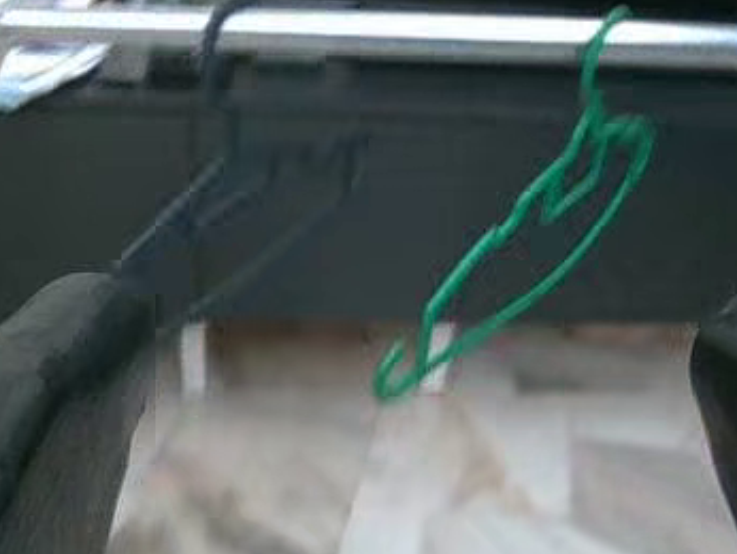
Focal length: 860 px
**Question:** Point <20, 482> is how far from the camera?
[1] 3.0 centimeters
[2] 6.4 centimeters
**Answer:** 2

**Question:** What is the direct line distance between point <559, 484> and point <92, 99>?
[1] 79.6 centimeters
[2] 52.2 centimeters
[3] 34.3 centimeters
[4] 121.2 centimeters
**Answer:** 1

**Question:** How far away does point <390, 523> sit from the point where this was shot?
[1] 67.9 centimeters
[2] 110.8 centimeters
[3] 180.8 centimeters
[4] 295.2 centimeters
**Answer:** 2

